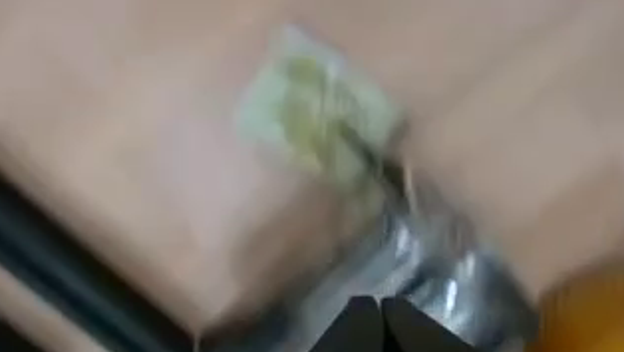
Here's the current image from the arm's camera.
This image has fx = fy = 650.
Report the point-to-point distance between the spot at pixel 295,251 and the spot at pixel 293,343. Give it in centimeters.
3.9
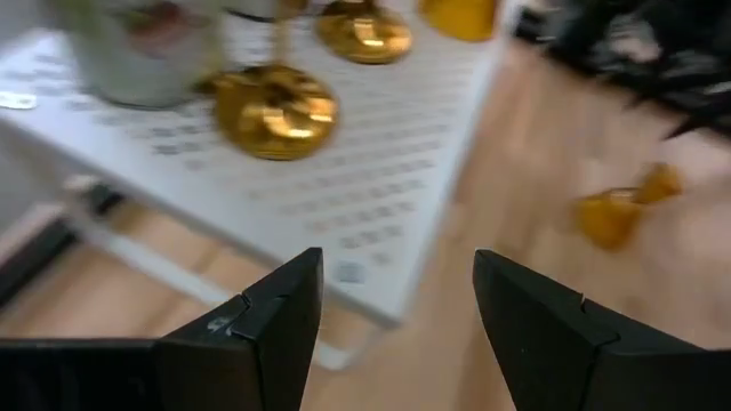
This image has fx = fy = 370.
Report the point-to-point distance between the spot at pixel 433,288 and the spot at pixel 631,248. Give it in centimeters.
25.8
